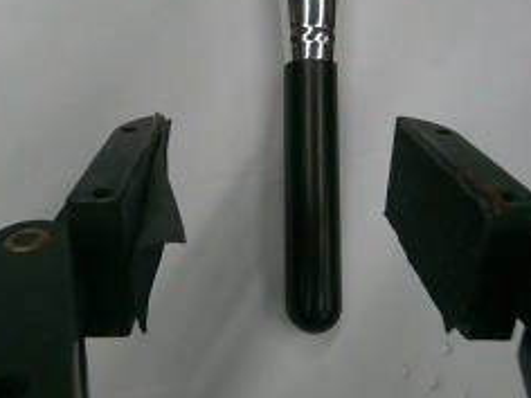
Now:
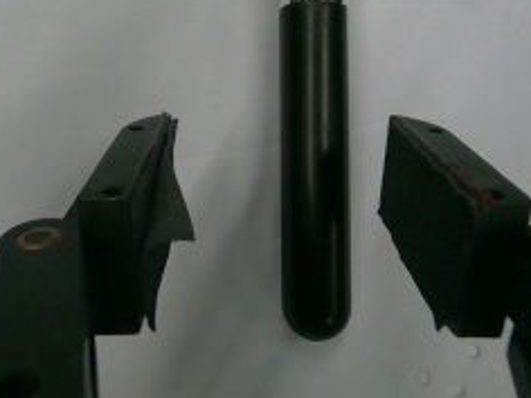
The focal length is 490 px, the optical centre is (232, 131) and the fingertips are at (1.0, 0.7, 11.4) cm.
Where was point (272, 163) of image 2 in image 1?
[276, 188]
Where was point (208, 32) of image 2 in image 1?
[224, 82]
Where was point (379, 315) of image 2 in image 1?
[364, 314]
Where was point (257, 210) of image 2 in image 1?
[263, 226]
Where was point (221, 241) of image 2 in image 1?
[229, 252]
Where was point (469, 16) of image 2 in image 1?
[437, 72]
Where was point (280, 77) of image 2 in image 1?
[283, 118]
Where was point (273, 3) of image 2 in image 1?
[278, 60]
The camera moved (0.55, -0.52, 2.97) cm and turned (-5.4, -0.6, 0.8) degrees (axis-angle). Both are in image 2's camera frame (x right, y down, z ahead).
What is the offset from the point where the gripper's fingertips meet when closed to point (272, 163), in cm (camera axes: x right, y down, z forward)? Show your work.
Match in image 1: (276, 188)
Lens distortion: small
Without the rotation = (276, 188) rotated by (5.4, 0.6, -0.8) degrees = (281, 141)
Disparity in y = 141 - 163 = -22 px
Pixels from centre = 141 - 131 = 10 px
Depth = (focal length × move down - pixels from centre × move ahead) / disparity = (490 × (-0.52) - 10 × 2.97) / (-22) = (-254.8 - 29.7) / (-22) = -284.5 / (-22) = 12.9 cm
Right of the camera = (x - centre x) × depth / focal length = (272 - 232) × 12.9 / 490 = 1.1 cm
Down from the camera = (y - centre y) × depth / focal length = (163 - 131) × 12.9 / 490 = 0.8 cm
Offset = (right, down, depth) - fingertips = (1.1, 0.8, 12.9) - (1.0, 0.7, 11.4) = (0.1, 0.1, 1.5) cm
Between the fingers? no
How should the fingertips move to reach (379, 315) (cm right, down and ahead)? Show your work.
Match in image 1: (364, 314)
Lens distortion: small
Without the rotation = (364, 314) rotated by (5.4, 0.6, -0.8) degrees = (368, 262)
Disparity in y = 262 - 315 = -53 px
Pixels from centre = 262 - 131 = 131 px
Depth = (focal length × move down - pixels from centre × move ahead) / disparity = (490 × (-0.52) - 131 × 2.97) / (-53) = (-254.8 - 389.07) / (-53) = -643.87 / (-53) = 12.1 cm
Right of the camera = (x - centre x) × depth / focal length = (379 - 232) × 12.1 / 490 = 3.6 cm
Down from the camera = (y - centre y) × depth / focal length = (315 - 131) × 12.1 / 490 = 4.5 cm
Offset = (right, down, depth) - fingertips = (3.6, 4.5, 12.1) - (1.0, 0.7, 11.4) = (2.6, 3.8, 0.7) cm
Between the fingers? no
